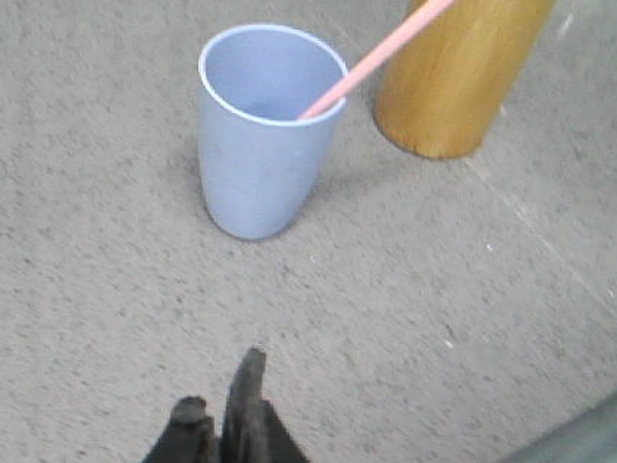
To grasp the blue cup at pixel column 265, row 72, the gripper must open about 7 cm.
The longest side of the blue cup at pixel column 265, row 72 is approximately 12 cm.
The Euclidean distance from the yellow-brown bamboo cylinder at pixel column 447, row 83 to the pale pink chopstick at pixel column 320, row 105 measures 13 cm.
